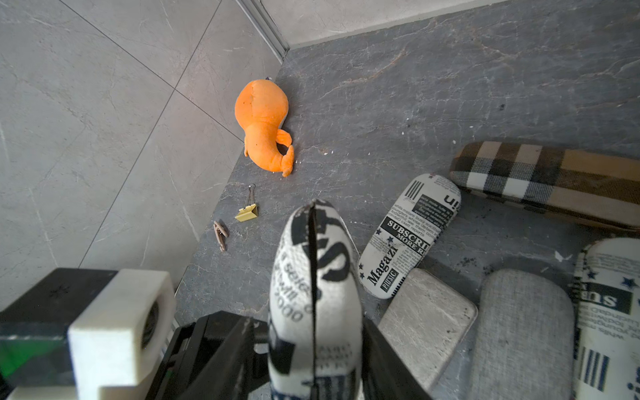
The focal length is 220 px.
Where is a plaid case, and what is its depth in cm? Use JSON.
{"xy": [492, 167], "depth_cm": 24.1}
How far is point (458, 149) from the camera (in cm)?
30.1
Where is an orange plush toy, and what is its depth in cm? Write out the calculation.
Location: (261, 103)
Endpoints: (258, 80), (268, 170)
Apparent span = √((268 − 258)² + (170 − 80)²) = 91 px
Physical span ≈ 18.2 cm
Distance = focal length × physical span / apparent span = 220 × 18.2 / 91 = 44.0 cm
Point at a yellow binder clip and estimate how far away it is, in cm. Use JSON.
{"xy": [247, 213], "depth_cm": 47.2}
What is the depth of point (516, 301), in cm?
20.2
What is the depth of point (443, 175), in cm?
30.1
